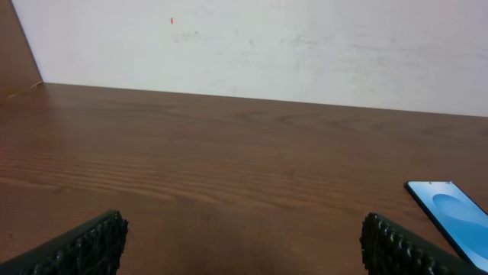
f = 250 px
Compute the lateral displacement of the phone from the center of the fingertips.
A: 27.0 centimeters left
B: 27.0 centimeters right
B
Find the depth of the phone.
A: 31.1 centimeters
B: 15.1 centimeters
A
